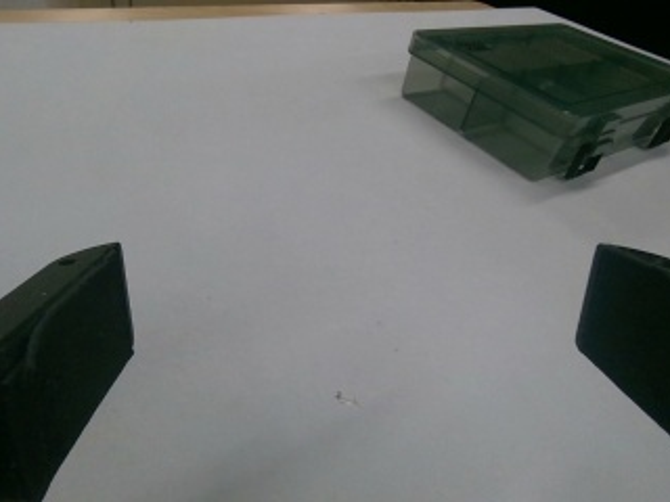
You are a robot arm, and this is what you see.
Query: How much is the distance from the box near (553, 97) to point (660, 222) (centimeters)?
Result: Approximately 10.0 cm.
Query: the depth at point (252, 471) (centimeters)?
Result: Approximately 13.0 cm.
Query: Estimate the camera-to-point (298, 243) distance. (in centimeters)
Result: Approximately 20.5 cm.
